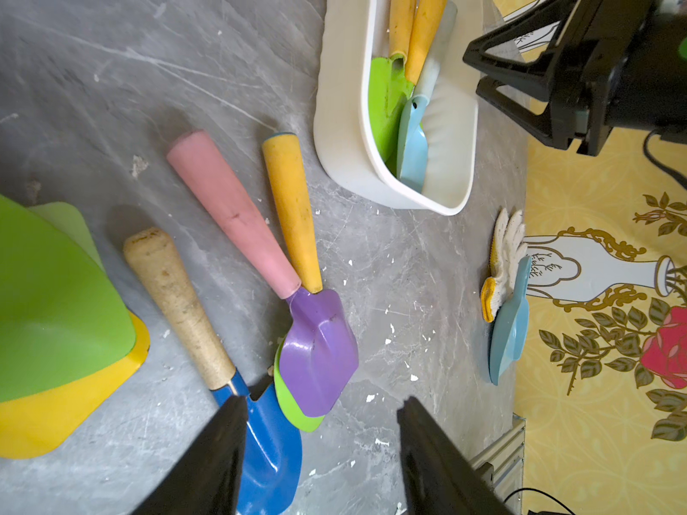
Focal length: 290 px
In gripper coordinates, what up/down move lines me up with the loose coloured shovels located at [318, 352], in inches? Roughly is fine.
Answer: Down: 2 inches.
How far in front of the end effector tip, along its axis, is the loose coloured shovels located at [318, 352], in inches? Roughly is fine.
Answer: About 3 inches.
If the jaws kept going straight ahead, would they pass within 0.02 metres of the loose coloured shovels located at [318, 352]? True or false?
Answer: False.
